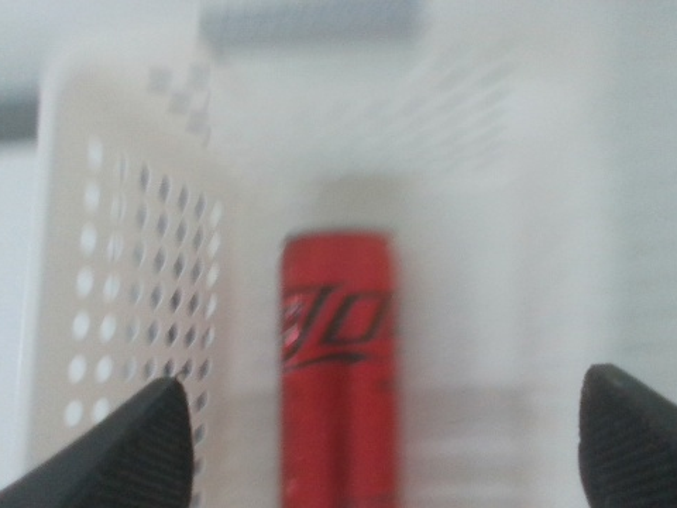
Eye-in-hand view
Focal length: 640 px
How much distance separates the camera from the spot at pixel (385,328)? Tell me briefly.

About 0.267 metres from the camera.

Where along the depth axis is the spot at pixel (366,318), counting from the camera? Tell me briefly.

Somewhere near 0.262 metres.

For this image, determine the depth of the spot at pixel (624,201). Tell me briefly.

0.307 metres from the camera.

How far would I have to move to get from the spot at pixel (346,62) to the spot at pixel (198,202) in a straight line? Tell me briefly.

Roughly 0.097 metres in a straight line.

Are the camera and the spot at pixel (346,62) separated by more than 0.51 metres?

no

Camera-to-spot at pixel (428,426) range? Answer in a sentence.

That's 0.296 metres.

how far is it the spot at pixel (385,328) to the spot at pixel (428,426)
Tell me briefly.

About 0.061 metres apart.

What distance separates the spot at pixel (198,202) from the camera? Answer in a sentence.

The depth is 0.288 metres.

